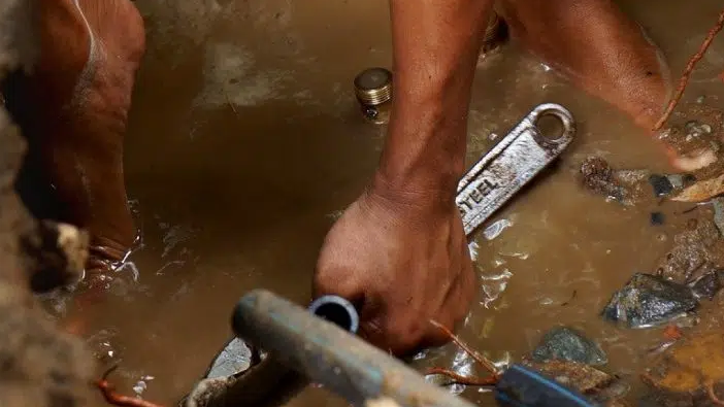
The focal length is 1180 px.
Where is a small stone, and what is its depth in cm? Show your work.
Pixel: (573, 375)
Endpoints: (524, 363), (611, 383)
Size in pixels = √((611 - 524)² + (383 - 363)²) = 89 px
True size ≈ 4.9 cm
Depth = focal length × true size / size in pixels = 1180 × 4.9 / 89 = 65.0 cm
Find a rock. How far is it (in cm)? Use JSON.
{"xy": [713, 367], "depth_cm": 63.0}
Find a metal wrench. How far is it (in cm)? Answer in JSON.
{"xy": [473, 205], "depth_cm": 76.6}
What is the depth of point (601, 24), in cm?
83.0
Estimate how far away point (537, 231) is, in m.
0.75
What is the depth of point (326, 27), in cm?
92.1
